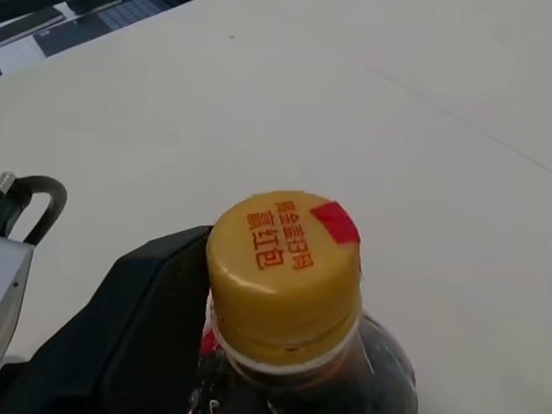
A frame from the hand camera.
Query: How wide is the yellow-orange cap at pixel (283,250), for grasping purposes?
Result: 0.026 m
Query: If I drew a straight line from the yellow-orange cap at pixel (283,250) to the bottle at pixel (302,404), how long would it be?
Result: 0.033 m
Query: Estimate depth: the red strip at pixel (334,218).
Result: 0.094 m
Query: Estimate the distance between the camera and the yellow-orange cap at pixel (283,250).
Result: 0.091 m
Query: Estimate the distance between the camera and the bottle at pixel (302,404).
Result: 0.100 m
